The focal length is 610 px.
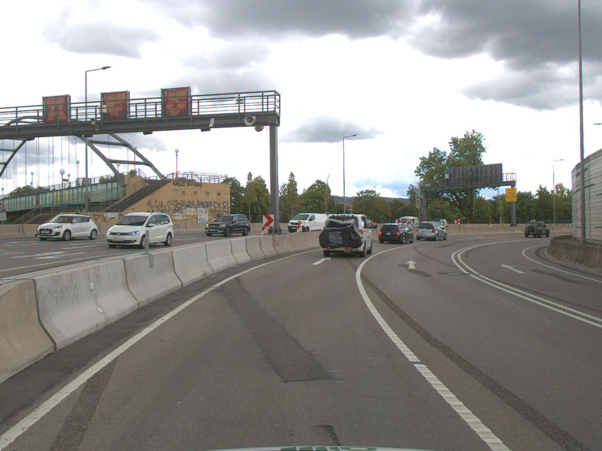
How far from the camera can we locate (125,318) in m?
9.66

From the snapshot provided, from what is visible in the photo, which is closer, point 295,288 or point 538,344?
point 538,344

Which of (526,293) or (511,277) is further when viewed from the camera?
(511,277)

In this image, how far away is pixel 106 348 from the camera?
7.39 m

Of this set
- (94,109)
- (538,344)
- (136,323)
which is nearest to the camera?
(538,344)

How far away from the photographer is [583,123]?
28.1m

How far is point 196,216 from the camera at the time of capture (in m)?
58.6

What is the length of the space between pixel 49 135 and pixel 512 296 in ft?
87.4

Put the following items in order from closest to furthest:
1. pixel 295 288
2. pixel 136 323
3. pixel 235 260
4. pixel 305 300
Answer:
pixel 136 323, pixel 305 300, pixel 295 288, pixel 235 260

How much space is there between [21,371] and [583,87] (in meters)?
28.2

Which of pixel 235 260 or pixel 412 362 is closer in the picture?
pixel 412 362

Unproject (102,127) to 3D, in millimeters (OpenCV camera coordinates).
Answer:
(-10335, -4853, 31584)

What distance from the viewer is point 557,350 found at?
7.87m

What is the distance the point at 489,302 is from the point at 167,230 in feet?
73.5

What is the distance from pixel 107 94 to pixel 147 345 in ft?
91.2

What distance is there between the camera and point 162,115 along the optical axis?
31.8m

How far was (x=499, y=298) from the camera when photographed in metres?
13.3

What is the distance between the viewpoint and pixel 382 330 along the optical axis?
8.87 meters

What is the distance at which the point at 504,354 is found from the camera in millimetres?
7424

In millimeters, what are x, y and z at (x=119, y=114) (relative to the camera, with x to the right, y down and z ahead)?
(-9727, -5708, 32521)

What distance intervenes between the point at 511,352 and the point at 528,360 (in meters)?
0.55

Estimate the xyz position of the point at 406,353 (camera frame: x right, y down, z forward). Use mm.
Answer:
(1291, 1496, 7432)

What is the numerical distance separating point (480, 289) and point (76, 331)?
34.3ft
